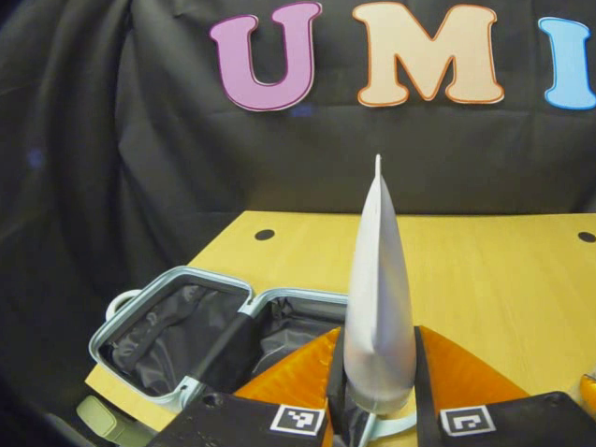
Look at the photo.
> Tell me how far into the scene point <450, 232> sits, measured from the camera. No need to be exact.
63 cm
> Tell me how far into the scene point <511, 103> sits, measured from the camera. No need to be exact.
50 cm
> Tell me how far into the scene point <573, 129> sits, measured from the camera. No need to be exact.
46 cm
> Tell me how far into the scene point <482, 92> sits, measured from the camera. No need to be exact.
52 cm
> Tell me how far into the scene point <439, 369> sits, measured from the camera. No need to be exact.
9 cm
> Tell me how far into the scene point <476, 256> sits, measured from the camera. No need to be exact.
53 cm
